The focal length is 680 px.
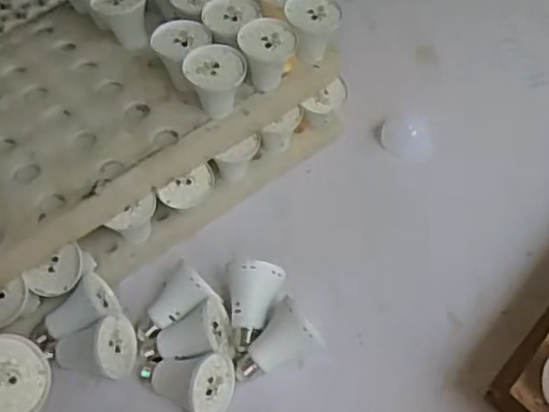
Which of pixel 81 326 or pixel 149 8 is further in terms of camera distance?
pixel 149 8

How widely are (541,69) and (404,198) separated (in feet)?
1.087

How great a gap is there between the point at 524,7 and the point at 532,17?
0.026m

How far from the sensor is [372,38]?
3.430 ft

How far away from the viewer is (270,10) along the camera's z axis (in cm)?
82.5

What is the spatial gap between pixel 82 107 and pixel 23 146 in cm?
8.9

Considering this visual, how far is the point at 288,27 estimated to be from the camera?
78.2cm

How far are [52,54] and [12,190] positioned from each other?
0.856 ft

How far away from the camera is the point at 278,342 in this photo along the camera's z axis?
71.2 centimetres

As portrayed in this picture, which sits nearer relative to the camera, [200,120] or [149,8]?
[200,120]

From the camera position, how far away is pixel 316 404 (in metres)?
0.672

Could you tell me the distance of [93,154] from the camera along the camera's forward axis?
2.523 ft

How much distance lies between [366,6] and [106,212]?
59.8cm

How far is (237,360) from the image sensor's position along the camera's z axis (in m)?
0.694

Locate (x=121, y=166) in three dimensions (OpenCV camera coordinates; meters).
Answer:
(-0.167, -0.043, 0.754)

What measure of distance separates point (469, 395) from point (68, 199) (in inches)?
18.14

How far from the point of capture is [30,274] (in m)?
0.730

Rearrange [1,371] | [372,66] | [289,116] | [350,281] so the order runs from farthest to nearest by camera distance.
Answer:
[372,66] > [289,116] > [350,281] > [1,371]

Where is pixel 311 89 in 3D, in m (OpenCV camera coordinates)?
(0.046, -0.145, 0.850)

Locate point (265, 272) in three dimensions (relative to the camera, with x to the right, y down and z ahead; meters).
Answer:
(-0.009, 0.071, 0.723)

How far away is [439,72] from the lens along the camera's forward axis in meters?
1.002

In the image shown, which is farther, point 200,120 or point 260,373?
point 200,120

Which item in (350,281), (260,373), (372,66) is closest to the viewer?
(260,373)
